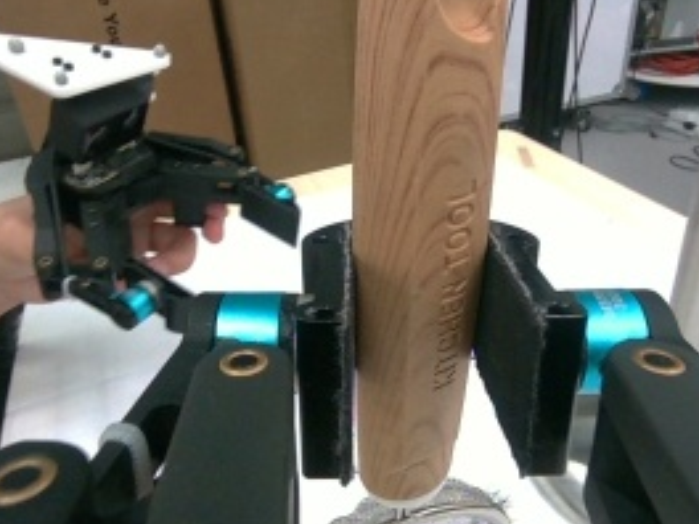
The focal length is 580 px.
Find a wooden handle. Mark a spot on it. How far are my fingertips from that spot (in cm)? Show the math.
Where the fingertips would meet: pixel (400, 281), depth: about 11.2 cm
Wooden handle: pixel (435, 157), depth: about 8.2 cm
Ahead = object depth - fingertip depth = 8.2 - 11.2 = -3.0 cm
Right of the fingertips: about 0.3 cm
Down from the fingertips: about -1.9 cm
Distance = sqrt(ahead^2 + right^2 + down^2) = sqrt((-3.0)^2 + 0.3^2 + (-1.9)^2) = 3.6 cm
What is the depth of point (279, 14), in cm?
177.3
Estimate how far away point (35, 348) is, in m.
0.433
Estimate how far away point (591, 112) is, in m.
2.703
